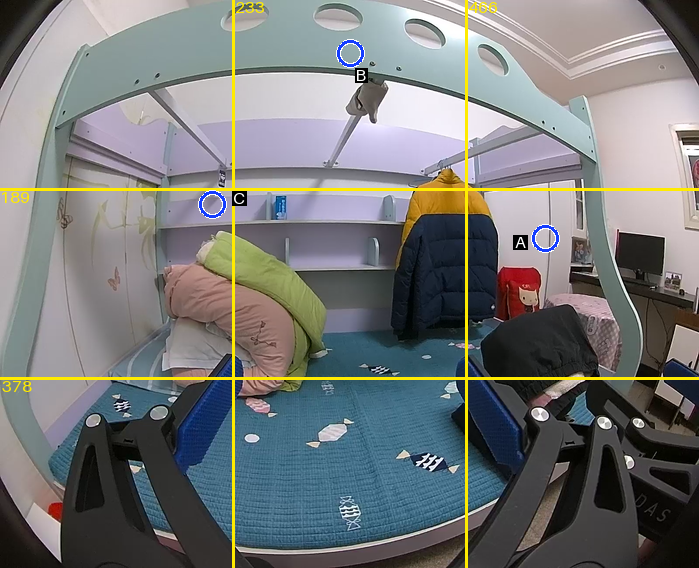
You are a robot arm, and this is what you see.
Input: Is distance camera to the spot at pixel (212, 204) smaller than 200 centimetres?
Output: yes
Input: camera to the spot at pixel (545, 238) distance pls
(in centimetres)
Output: about 158.4 centimetres
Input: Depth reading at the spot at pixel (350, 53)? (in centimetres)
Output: about 49.2 centimetres
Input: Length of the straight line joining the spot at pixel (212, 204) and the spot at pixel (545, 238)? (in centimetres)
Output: about 224.5 centimetres
